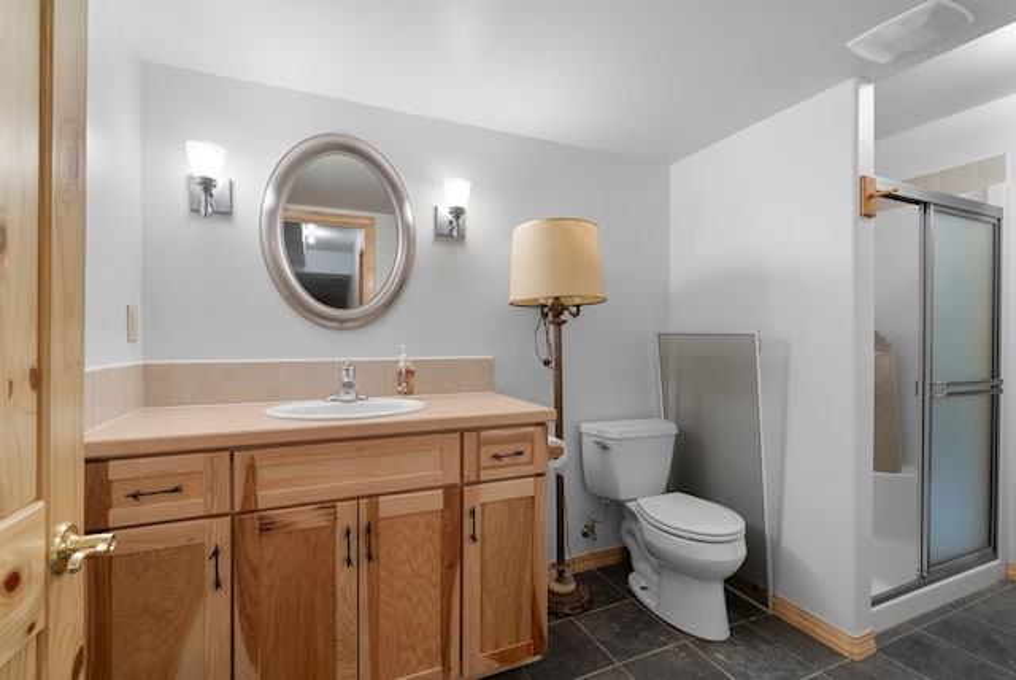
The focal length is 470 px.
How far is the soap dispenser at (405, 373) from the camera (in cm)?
202.7
